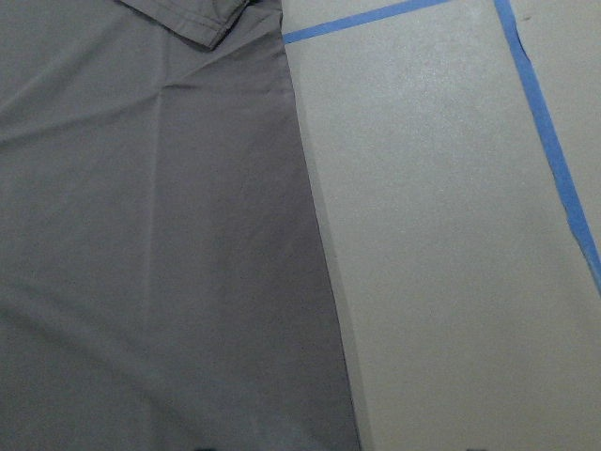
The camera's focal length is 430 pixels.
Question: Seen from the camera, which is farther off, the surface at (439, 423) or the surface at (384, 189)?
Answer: The surface at (384, 189).

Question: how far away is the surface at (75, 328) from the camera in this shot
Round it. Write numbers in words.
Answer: Twelve inches.

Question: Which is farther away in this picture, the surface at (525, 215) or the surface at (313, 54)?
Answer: The surface at (313, 54).

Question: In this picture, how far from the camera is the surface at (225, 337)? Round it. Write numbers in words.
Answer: Eleven inches.

